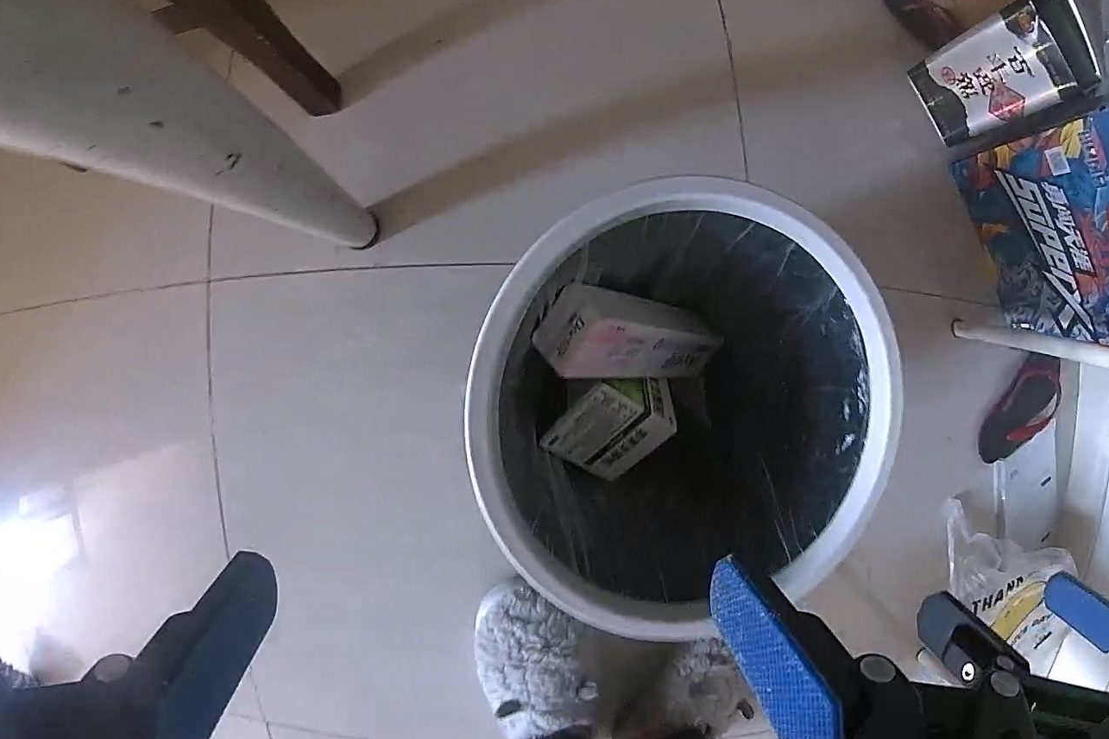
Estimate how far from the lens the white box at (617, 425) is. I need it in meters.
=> 0.378 meters.
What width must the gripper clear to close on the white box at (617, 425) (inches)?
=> 3.9 inches.
